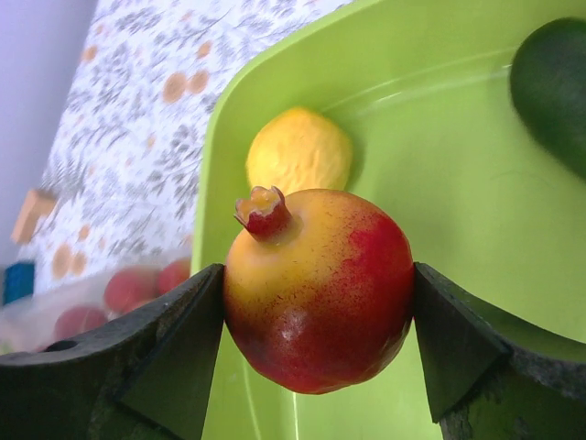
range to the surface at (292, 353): 115 millimeters
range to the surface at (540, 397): 57 millimeters
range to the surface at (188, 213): 403 millimeters
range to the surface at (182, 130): 435 millimeters
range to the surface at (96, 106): 551 millimeters
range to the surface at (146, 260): 425 millimeters
